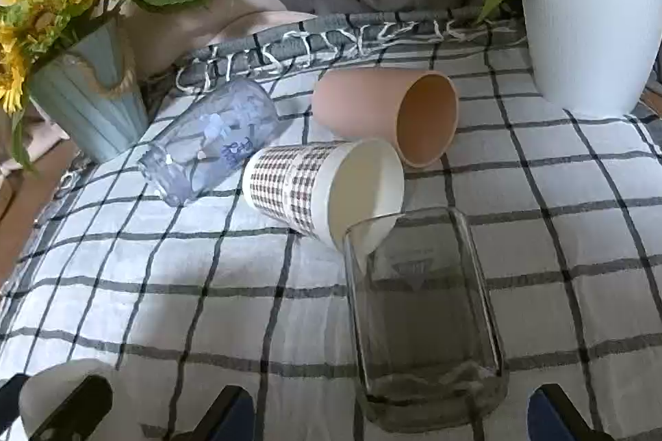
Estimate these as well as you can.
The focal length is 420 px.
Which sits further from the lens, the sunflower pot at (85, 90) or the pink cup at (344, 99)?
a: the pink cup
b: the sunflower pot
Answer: b
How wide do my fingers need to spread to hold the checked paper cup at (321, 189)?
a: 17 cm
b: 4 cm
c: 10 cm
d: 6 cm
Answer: d
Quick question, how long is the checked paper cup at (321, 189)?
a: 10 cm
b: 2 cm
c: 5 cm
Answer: a
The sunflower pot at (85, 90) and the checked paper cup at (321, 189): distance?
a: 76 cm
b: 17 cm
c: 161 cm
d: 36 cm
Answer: d
